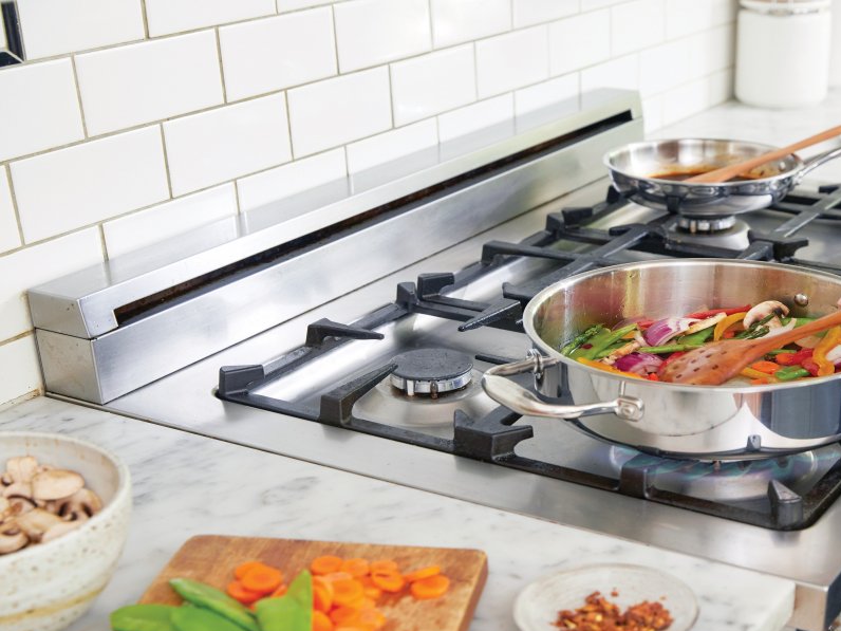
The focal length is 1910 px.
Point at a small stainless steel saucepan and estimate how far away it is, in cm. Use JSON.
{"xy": [712, 154], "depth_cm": 204.0}
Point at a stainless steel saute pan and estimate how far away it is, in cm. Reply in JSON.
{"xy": [684, 403], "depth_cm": 138.2}
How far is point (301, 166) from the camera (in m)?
1.779
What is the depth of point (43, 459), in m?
1.299
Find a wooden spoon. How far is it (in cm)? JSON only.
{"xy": [752, 350], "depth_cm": 147.8}
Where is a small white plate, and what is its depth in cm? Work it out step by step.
Pixel: (603, 582)
Opposite edges: (515, 610), (696, 602)
Size in pixels = √((696 − 515)² + (610 − 602)²) = 181 px
Actual size ≈ 12.2 cm
Depth = focal length × actual size ÷ size in pixels = 1910 × 12.2 ÷ 181 = 128.7 cm
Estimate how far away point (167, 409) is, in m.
1.539
